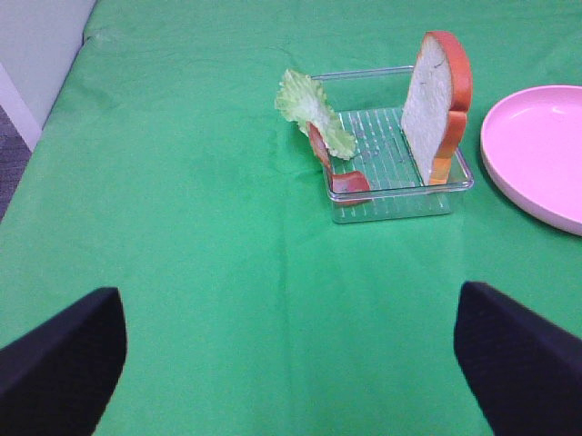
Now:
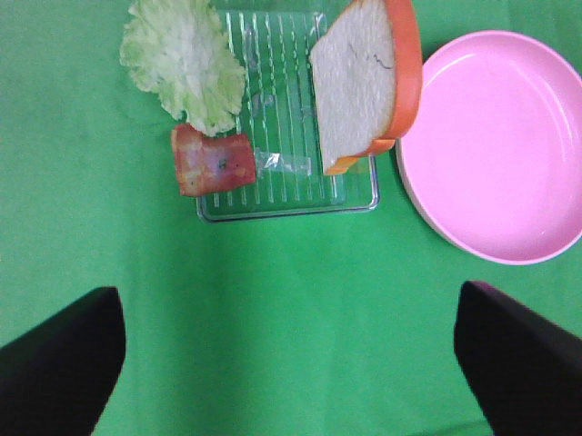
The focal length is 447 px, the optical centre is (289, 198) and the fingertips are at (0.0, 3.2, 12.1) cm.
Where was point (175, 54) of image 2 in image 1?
[307, 108]
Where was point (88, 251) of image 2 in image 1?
[251, 246]
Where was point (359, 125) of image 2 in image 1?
[438, 118]
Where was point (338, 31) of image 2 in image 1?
[413, 85]
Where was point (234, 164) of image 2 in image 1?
[353, 188]
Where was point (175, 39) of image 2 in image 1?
[306, 102]
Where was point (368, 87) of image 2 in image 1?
[436, 88]
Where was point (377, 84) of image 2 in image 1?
[440, 79]
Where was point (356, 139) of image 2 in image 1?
[439, 129]
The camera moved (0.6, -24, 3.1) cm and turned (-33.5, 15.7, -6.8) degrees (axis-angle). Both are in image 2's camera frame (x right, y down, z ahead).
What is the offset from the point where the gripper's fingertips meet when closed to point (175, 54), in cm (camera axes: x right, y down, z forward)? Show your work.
In image 1: (307, 108)
Lens distortion: small
Corrected for the turn = (307, 108) rotated by (33.5, -15.7, 6.8) degrees = (197, -262)
Shift in y = -262 - 54 = -316 px
Pixels from centre = -262 - 198 = -460 px
Depth = (focal length * move down - pixels from centre * move ahead) / shift = (447 * (-24) - (-460) * 3.1) / (-316) = (-10728 - (-1426)) / (-316) = -9302 / (-316) = 29.4 cm
Right of the camera = (x - centre x) * depth / focal length = (175 - 289) * 29.4 / 447 = -7.5 cm
Down from the camera = (y - centre y) * depth / focal length = (54 - 198) * 29.4 / 447 = -9.5 cm
Offset = (right, down, depth) - fingertips = (-7.5, -9.5, 29.4) - (0.0, 3.2, 12.1) = (-7.5, -12.7, 17.3) cm
Between the fingers? no
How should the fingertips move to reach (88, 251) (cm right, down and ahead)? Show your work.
In image 1: (251, 246)
Lens distortion: small
Corrected for the turn = (251, 246) rotated by (33.5, -15.7, 6.8) degrees = (115, -56)
Shift in y = -56 - 251 = -307 px
Pixels from centre = -56 - 198 = -254 px
Depth = (focal length * move down - pixels from centre * move ahead) / shift = (447 * (-24) - (-254) * 3.1) / (-307) = (-10728 - (-787.4)) / (-307) = -9940.6 / (-307) = 32.4 cm
Right of the camera ≈ -14.3 cm
Down from the camera ≈ 3.8 cm
Offset = (right, down, depth) - fingertips = (-14.3, 3.8, 32.4) - (0.0, 3.2, 12.1) = (-14.3, 0.6, 20.3) cm
Between the fingers? no
